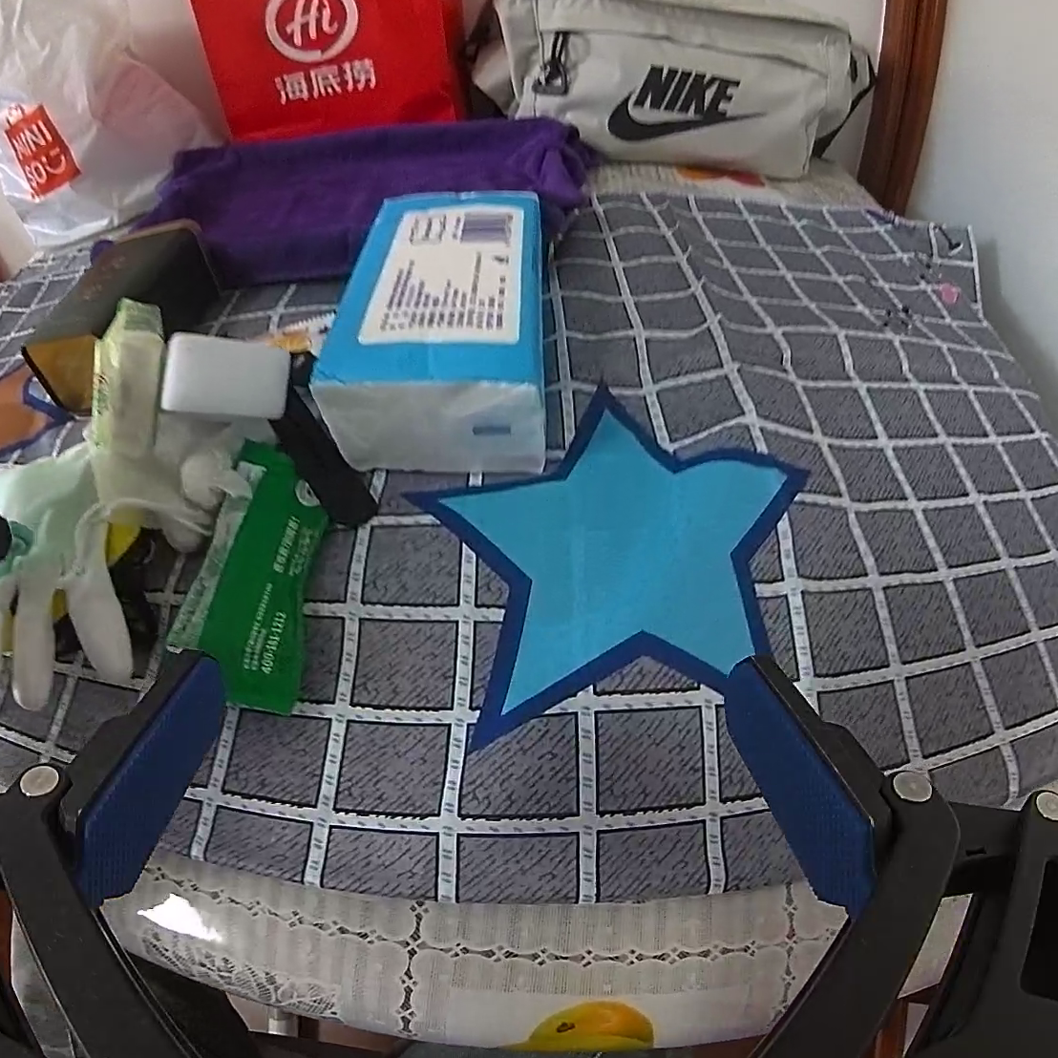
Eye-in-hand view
Sweeping your gaze from the left side of the picture, which of the blue star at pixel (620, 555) or the green packet at pixel (243, 606) would you notice earlier?
the green packet
If the image were flipped only top to bottom, which side of the blue star would the green packet at pixel (243, 606) be on, right or left?
left
Because of the purple towel at pixel (281, 210), which side of the frame is the risky lane, right or left?
left
